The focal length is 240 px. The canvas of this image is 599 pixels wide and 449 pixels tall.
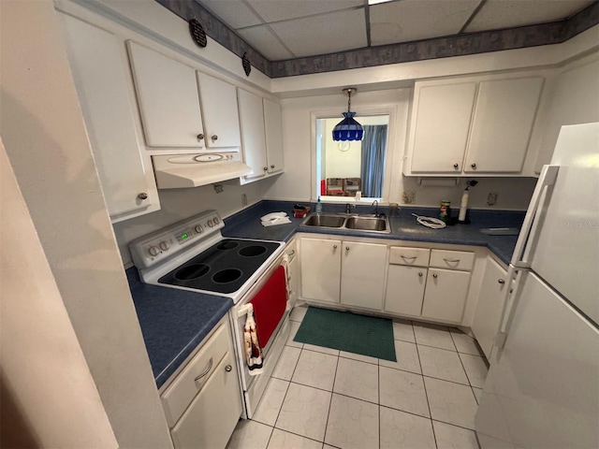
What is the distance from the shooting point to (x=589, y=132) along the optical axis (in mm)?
754

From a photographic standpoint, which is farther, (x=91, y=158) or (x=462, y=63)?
(x=462, y=63)

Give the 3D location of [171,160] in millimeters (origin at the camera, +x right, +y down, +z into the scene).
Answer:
(-626, -314, 1162)

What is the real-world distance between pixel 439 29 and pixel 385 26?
39 centimetres

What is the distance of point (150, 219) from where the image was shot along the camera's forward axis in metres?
1.43

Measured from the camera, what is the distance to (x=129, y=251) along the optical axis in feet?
4.24

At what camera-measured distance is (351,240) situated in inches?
81.4

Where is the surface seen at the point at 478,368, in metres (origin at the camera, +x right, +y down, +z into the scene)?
(1.33, 1.06, 1.76)

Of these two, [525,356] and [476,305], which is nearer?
[525,356]

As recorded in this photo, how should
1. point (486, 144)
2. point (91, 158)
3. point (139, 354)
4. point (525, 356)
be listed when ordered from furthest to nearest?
point (486, 144) → point (525, 356) → point (139, 354) → point (91, 158)

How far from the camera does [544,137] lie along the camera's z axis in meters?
1.72

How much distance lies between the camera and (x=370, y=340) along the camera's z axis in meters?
2.03

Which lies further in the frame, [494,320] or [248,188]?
[248,188]

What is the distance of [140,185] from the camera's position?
1.03 meters

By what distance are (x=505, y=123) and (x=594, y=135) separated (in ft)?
4.25

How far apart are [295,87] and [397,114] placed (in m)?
0.98

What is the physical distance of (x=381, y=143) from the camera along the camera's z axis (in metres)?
4.65

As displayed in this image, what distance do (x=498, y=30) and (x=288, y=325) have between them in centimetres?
275

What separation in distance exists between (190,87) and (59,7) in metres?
0.55

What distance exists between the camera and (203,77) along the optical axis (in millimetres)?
1343

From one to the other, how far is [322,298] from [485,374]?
1321 millimetres

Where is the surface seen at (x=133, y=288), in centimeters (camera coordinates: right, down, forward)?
(-88, 34, 126)

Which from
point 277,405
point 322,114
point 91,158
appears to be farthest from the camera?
point 322,114
